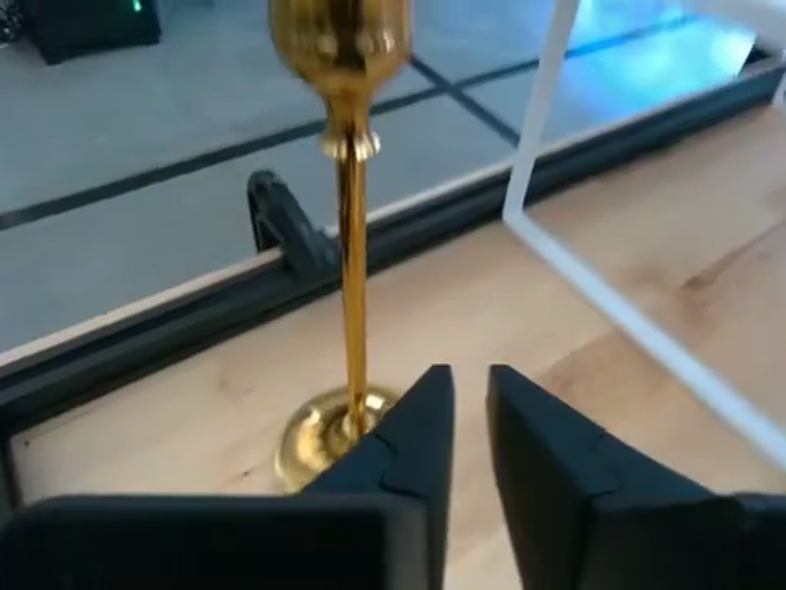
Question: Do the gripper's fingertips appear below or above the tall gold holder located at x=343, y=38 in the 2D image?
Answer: below

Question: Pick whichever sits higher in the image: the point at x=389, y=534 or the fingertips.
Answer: the fingertips

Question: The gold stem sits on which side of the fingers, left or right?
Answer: left

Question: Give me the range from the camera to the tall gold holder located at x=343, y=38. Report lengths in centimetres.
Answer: roughly 8.7 centimeters

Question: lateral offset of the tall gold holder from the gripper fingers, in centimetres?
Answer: left: 2.3 centimeters

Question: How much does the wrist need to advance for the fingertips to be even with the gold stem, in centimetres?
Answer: roughly 1.6 centimeters

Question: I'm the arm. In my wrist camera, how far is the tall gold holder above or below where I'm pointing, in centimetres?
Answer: up: 6.6 centimeters

